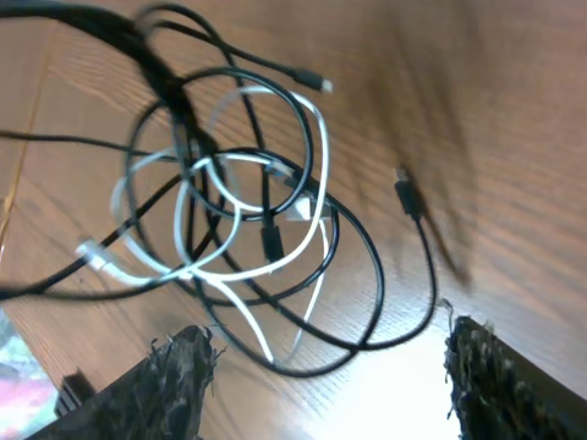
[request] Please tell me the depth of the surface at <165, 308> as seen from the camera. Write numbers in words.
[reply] Fifty centimetres.
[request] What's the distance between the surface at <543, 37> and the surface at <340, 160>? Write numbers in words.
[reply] Eighteen centimetres.
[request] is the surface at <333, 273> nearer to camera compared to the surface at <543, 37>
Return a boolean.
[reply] False
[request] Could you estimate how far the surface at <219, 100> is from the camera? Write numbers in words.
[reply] Forty-six centimetres.
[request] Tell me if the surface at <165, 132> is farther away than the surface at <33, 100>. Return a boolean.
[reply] False
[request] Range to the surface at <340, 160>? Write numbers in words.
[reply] Thirty-six centimetres.
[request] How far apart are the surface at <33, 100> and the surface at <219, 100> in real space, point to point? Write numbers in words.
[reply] Fifty centimetres.
